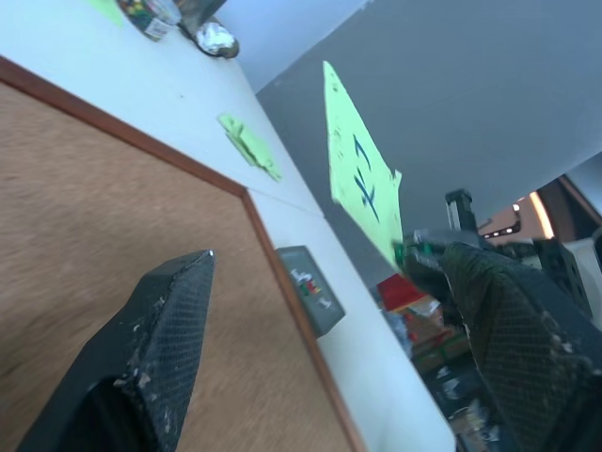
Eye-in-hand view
Is point <23, 280> further back in the scene than point <130, 300>? (Y/N)
Y
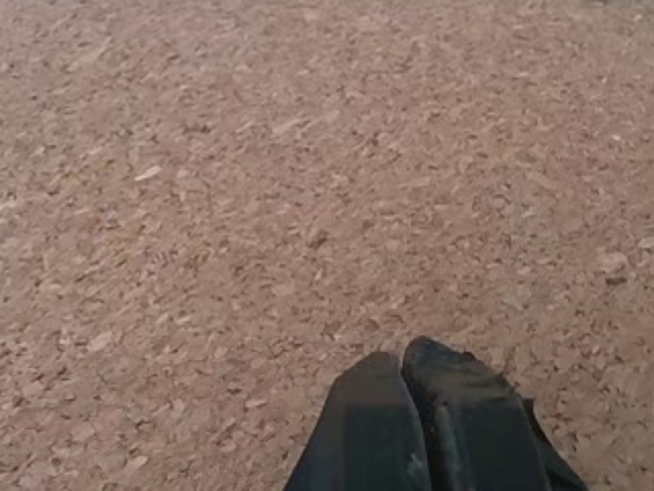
Is point <530, 88> further back in the scene than point <542, 305>? (Y/N)
Y
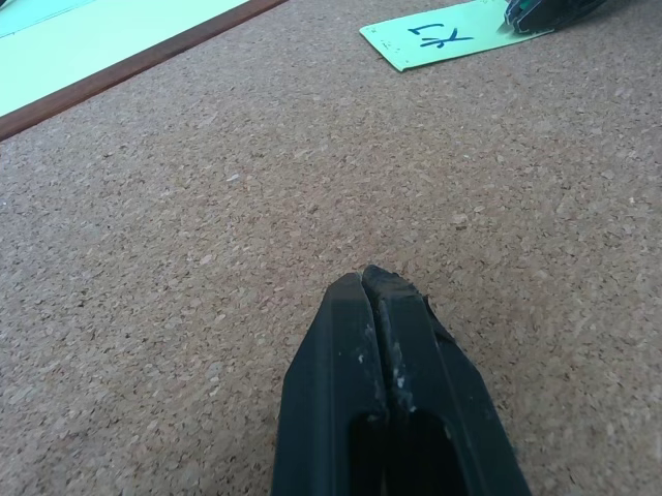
Is point <614, 27> further back in the scene than point <295, 210>? (Y/N)
Y
